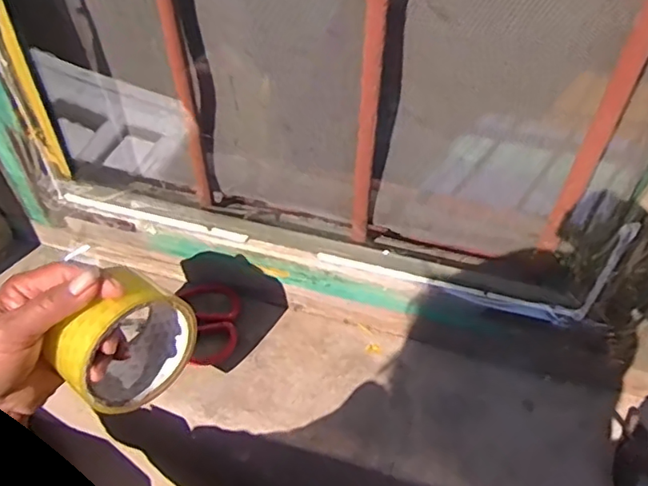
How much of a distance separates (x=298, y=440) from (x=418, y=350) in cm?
13.6

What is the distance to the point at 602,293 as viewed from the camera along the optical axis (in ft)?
1.358

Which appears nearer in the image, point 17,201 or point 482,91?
point 482,91

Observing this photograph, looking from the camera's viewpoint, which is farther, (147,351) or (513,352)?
(513,352)

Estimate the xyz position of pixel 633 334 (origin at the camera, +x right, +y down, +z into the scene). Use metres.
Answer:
(0.239, 0.071, 0.436)

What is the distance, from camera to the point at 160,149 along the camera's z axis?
788 millimetres

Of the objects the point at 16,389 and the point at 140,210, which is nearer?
the point at 16,389

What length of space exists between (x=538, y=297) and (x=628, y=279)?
71 mm

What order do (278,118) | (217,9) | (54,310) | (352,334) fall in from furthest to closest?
(352,334) > (278,118) > (217,9) > (54,310)

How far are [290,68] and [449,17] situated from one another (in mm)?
120

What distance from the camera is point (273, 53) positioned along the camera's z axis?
16.36 inches

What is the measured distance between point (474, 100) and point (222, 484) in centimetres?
46.0

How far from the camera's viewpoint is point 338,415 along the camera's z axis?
1.576 feet

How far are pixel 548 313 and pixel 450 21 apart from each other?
9.18 inches

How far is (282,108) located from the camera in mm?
460

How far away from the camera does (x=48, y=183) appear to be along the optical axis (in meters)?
0.511

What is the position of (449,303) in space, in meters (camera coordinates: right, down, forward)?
(0.105, 0.051, 0.475)

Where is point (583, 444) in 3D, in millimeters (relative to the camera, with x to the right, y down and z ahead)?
(209, 162, 454)

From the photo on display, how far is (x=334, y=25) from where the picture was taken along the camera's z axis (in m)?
0.385

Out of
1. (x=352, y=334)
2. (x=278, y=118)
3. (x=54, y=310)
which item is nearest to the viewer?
(x=54, y=310)

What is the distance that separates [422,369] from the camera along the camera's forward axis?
51.4cm

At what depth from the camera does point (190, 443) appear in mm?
594
